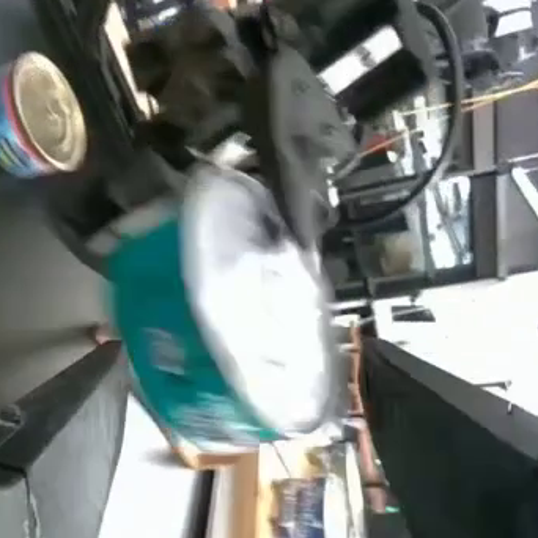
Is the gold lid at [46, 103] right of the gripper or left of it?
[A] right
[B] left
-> B
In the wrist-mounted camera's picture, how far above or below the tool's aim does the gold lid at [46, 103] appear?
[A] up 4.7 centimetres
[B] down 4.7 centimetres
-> A
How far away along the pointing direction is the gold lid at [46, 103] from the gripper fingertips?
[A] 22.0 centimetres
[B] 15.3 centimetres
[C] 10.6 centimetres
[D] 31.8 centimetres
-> D
